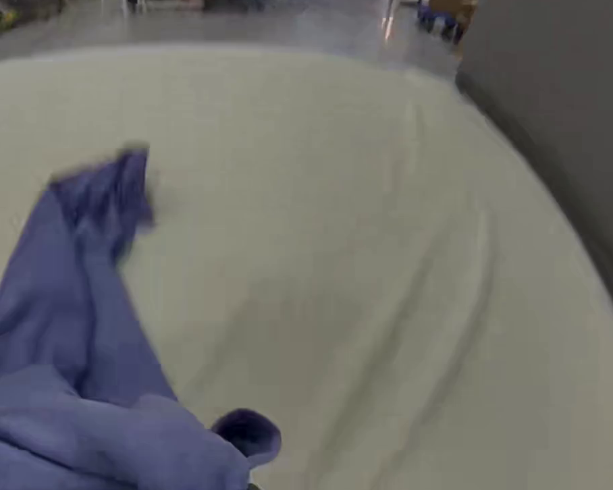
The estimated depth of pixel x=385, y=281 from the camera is 399mm.
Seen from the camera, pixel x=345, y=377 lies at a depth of 309mm.
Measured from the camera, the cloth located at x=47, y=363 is 232mm away.
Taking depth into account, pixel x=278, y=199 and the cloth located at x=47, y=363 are 311mm apart.
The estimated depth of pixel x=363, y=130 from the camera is 642mm.
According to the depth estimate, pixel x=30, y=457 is 123mm from the camera.
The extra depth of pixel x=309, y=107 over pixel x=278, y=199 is 211mm.
